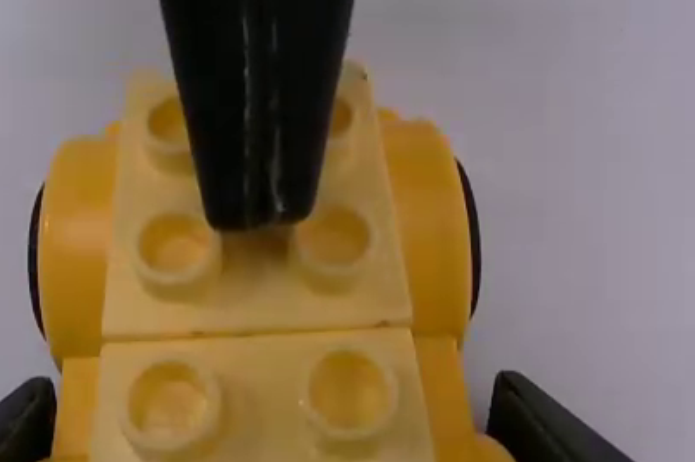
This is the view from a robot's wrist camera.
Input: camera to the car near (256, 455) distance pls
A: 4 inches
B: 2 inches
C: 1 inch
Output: B
